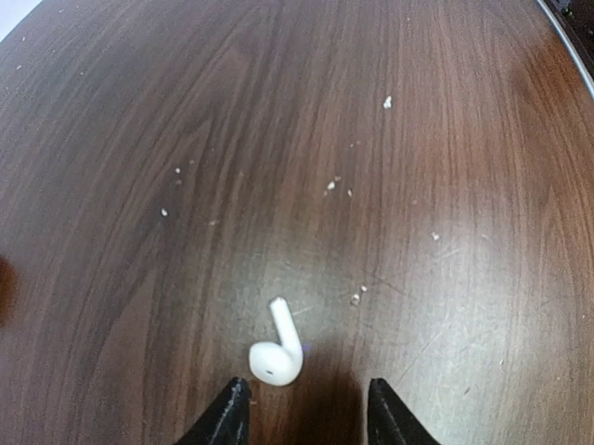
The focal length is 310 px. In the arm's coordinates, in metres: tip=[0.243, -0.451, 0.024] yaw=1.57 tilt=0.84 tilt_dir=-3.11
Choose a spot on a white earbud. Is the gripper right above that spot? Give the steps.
White earbud: at (275, 363)
Where the gripper would land: (309, 390)
Error right in the picture ≈ -0.012 m
Error up in the picture ≈ 0.010 m
Picture right, in the arm's axes = (cos(yaw), sin(yaw)) = (cos(1.57), sin(1.57)) = (0.001, 1.000)
Picture up, in the arm's axes = (-sin(yaw), cos(yaw)) = (-1.000, 0.001)
Move = error right × picture right + error up × picture up = -0.012 × (0.001, 1.000) + 0.010 × (-1.000, 0.001) = (-0.010, -0.012) m
Target = tip + move = (0.243, -0.451) + (-0.010, -0.012) = (0.233, -0.463) m
Distance to move = √((-0.010)² + (-0.012)²) = 0.016 m
Lined up (within 0.02 m)? 0.016 < 0.02, so yes
